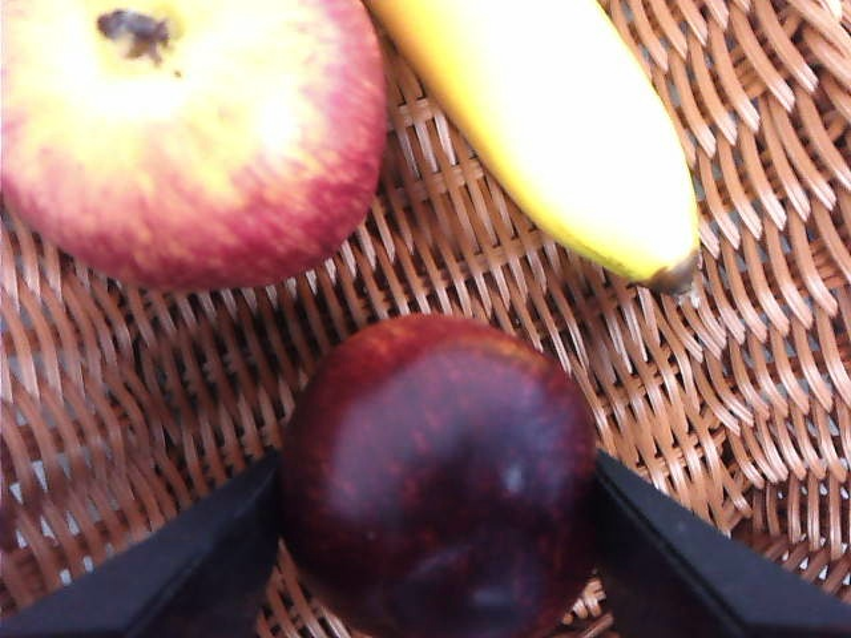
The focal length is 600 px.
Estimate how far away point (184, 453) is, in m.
0.149
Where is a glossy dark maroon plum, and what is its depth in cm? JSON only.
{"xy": [439, 465], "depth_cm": 9.2}
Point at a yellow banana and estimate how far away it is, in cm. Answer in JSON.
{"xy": [536, 79], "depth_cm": 11.9}
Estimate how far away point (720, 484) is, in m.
0.157
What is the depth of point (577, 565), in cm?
9.8
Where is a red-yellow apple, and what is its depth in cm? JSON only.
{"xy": [193, 142], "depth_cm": 8.9}
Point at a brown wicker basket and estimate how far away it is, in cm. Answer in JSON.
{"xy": [142, 395], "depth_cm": 14.6}
